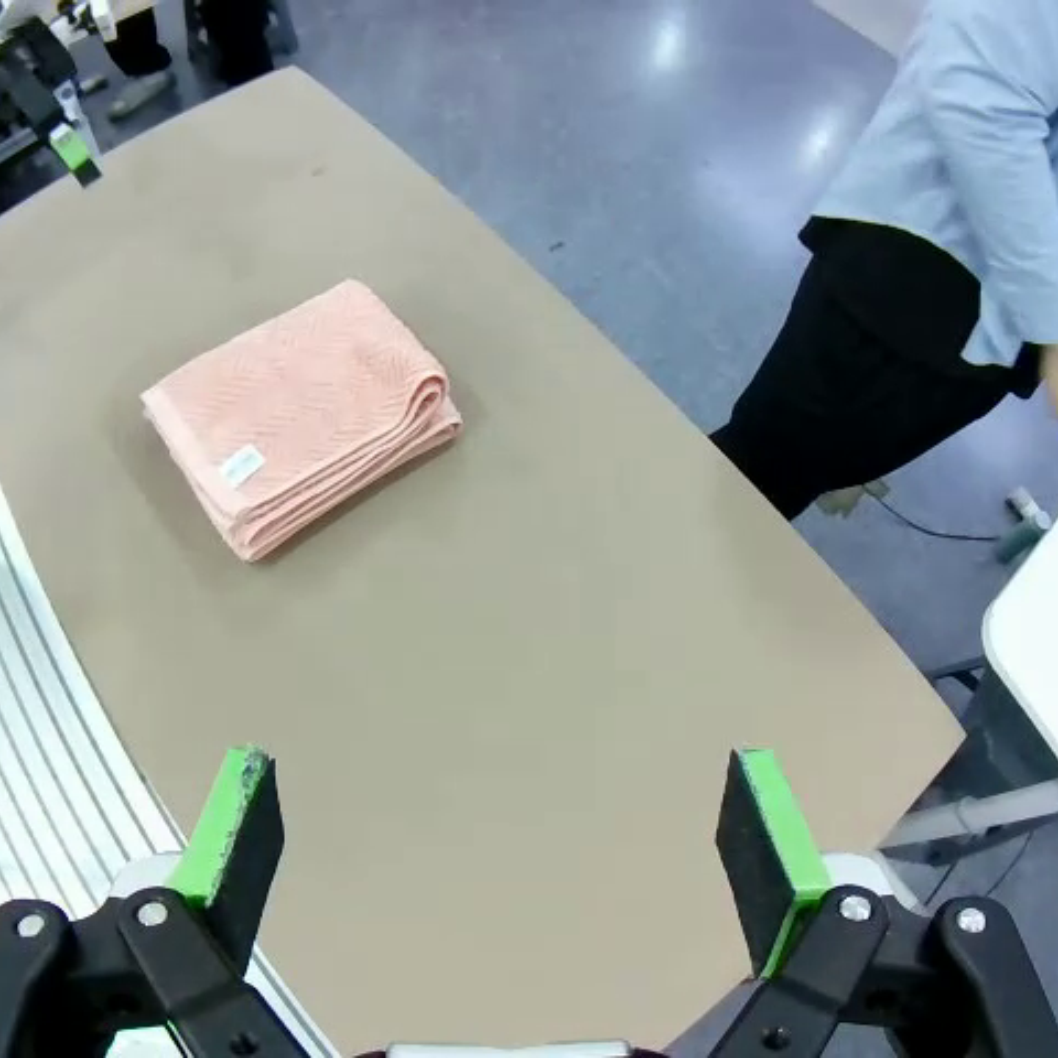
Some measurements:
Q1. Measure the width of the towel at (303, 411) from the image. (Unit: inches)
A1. Approx. 9.4 in

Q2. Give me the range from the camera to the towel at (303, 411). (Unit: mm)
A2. Approx. 691 mm

